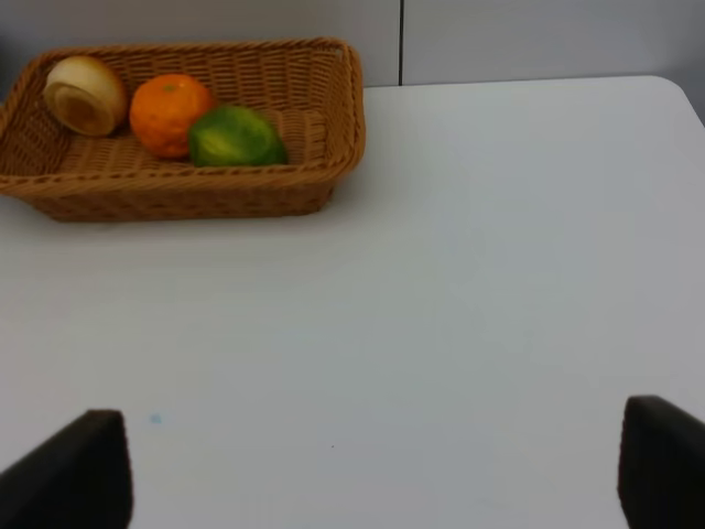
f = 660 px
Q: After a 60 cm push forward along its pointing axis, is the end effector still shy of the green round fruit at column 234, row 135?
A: No
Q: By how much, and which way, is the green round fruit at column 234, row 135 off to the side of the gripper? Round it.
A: 9 cm left
